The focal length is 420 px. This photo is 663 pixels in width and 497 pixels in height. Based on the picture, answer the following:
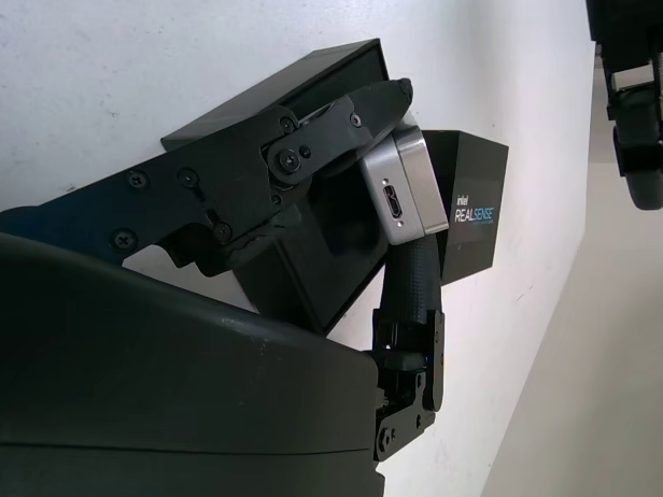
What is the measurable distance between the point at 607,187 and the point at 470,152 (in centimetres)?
130.8

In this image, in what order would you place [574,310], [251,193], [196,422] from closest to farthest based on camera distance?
[196,422] → [251,193] → [574,310]

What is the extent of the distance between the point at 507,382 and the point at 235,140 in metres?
0.567

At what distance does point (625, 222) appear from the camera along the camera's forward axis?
3.808 feet

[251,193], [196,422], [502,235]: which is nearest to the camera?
[196,422]

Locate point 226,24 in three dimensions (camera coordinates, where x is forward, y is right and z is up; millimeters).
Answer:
(153, -38, 81)

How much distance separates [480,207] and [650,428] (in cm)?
81.1

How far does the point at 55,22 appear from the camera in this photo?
4.50 inches

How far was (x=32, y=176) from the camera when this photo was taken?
11.6 centimetres

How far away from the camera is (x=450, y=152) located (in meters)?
0.234

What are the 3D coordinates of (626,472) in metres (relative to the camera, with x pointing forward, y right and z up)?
(0.739, 0.534, -0.406)

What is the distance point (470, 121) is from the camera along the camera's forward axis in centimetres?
32.7

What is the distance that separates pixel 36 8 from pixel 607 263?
49.84 inches

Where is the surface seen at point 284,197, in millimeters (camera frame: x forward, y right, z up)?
(96, -11, 12)

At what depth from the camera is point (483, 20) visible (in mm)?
317

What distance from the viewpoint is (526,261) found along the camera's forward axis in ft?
1.737

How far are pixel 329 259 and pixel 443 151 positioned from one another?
115 millimetres

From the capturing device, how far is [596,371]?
891 millimetres

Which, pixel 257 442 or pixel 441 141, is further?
pixel 441 141

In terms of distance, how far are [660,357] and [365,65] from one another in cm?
103.3

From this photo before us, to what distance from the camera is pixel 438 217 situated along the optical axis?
135 millimetres

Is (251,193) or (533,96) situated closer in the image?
(251,193)

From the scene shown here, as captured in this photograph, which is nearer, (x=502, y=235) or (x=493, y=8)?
(x=493, y=8)
